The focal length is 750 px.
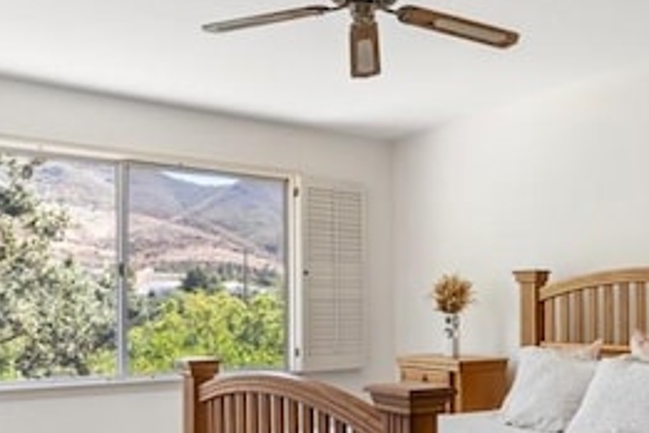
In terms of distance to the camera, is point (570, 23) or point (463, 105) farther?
point (463, 105)

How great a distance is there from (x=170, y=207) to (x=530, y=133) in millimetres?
2641

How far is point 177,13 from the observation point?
3975 mm

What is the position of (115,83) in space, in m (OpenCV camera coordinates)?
(-1.26, -0.79, 5.21)

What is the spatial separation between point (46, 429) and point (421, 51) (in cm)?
337

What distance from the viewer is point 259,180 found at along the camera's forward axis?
617cm

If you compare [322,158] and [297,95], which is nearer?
[297,95]

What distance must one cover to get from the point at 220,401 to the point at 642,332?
7.60 ft

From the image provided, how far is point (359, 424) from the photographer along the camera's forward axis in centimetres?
237

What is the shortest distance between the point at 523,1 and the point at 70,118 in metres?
3.15

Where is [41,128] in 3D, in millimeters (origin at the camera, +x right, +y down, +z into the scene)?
(-1742, -512, 5313)

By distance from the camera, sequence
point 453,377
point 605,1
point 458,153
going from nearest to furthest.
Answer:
point 605,1, point 453,377, point 458,153

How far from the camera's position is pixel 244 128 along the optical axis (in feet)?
19.9

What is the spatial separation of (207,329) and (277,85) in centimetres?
192

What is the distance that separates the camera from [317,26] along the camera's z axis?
4.04 m

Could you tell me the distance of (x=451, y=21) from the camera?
2.98m

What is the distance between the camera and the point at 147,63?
476 centimetres

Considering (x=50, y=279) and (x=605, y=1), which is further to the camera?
(x=50, y=279)

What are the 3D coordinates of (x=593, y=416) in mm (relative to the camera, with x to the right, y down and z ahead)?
(1238, 917, 3248)

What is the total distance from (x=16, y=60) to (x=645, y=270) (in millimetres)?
3769

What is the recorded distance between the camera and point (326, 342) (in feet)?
20.2

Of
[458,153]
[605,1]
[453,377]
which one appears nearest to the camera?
[605,1]

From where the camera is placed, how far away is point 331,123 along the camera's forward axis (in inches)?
238
